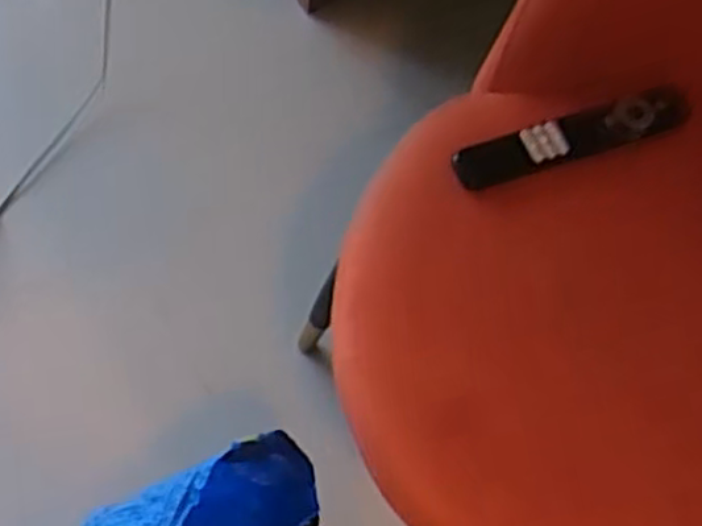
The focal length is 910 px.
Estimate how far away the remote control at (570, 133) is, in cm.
74.7
